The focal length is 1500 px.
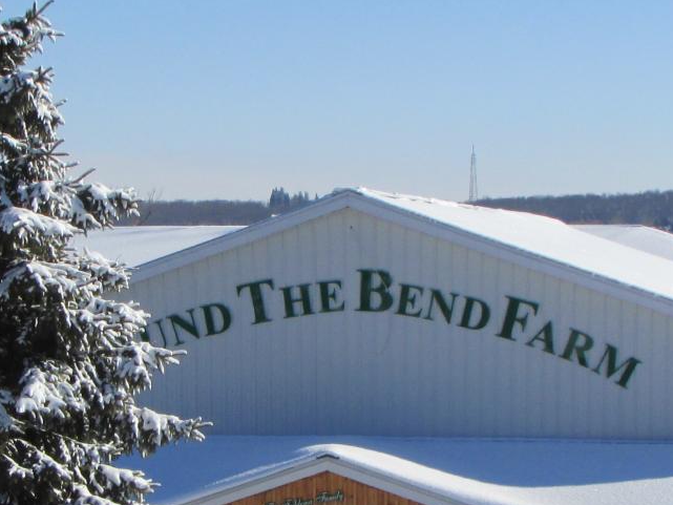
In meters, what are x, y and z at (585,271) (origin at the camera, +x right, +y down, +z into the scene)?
(3.01, 0.24, 18.46)

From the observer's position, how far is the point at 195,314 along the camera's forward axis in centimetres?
1949

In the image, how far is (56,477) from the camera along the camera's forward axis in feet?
37.6

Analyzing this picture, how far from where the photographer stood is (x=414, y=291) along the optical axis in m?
19.0

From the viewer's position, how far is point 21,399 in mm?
11019

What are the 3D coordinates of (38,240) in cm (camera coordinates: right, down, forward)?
(-228, -9, 1138)

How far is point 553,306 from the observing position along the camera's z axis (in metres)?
18.7

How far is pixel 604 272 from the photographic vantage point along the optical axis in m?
19.7

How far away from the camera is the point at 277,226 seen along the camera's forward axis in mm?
19240

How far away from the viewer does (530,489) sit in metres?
16.3

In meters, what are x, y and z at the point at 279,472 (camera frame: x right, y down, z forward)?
(-0.60, 2.32, 15.70)

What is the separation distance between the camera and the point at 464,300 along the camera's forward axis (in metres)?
18.9
